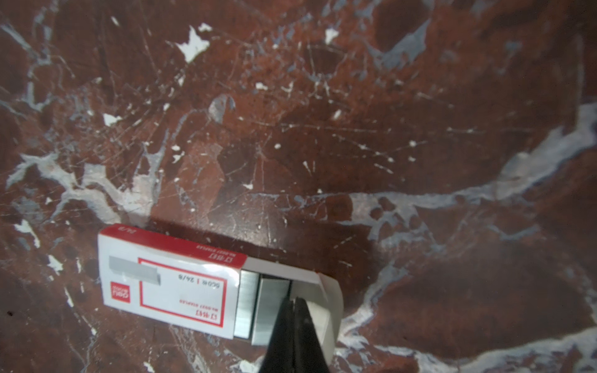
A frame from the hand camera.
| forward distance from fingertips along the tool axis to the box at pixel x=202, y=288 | 0.006 m |
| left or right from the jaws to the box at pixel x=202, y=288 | left |
